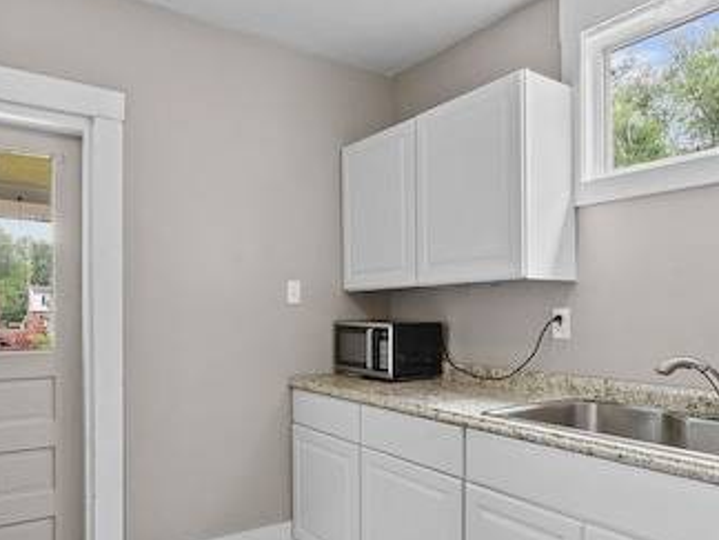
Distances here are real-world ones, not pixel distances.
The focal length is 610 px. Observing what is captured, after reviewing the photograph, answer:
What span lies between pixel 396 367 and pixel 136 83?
1.62 metres

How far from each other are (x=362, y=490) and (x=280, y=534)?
0.74 metres

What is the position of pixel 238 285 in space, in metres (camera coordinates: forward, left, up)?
(2.84, 0.54, -0.08)

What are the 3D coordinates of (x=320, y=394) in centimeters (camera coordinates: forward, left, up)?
(267, 16, -56)

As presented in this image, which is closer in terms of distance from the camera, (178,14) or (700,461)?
(700,461)

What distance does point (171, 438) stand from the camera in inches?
103

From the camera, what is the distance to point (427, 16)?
2712 millimetres

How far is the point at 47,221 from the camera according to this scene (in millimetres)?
2565

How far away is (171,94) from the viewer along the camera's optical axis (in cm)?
273

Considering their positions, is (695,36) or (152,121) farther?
(152,121)

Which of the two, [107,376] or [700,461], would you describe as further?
[107,376]

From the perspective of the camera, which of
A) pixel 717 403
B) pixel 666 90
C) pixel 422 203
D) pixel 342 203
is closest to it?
pixel 717 403

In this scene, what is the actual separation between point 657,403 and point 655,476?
69cm

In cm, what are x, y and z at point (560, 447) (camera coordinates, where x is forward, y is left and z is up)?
(155, -54, -47)

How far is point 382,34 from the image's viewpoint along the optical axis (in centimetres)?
290

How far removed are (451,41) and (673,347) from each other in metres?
1.77

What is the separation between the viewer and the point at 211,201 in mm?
2801

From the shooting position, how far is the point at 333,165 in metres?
3.17

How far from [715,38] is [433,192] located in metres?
1.12

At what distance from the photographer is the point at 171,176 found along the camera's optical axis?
107 inches

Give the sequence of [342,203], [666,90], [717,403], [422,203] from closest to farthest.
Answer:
[717,403]
[666,90]
[422,203]
[342,203]

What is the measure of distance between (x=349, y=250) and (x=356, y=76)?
931mm

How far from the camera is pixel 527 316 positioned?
248 centimetres
